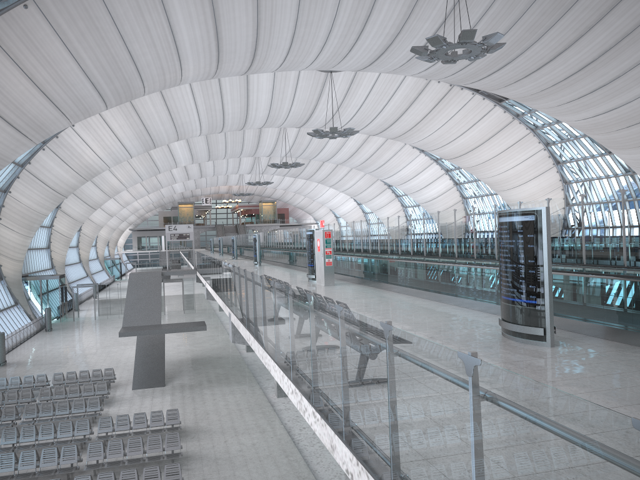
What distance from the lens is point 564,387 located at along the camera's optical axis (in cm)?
552

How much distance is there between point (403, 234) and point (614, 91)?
23198 mm

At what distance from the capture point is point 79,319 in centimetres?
4941

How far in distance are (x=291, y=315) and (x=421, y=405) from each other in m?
3.25

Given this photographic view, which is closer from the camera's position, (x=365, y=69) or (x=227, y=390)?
(x=227, y=390)

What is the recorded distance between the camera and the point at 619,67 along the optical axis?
32032mm

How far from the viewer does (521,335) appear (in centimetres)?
775

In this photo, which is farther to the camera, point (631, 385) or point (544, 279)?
point (544, 279)

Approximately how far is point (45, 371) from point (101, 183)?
34263 mm

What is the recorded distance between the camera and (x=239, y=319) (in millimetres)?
11023

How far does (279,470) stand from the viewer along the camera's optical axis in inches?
619

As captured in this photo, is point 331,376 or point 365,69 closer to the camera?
point 331,376

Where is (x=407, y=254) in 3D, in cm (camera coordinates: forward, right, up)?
(1827, 287, -46)

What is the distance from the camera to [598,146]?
45.4 metres

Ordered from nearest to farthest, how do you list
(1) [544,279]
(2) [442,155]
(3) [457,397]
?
(3) [457,397], (1) [544,279], (2) [442,155]

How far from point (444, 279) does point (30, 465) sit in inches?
490

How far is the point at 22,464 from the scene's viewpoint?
605 inches

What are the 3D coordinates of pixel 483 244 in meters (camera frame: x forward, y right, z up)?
(13.76, 4.06, -0.12)

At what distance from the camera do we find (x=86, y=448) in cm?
1797

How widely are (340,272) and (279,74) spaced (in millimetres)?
26057

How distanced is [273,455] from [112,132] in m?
32.1

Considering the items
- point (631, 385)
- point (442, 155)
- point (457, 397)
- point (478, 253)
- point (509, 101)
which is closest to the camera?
point (457, 397)

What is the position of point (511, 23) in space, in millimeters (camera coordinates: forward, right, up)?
(29397, 10160, 11486)
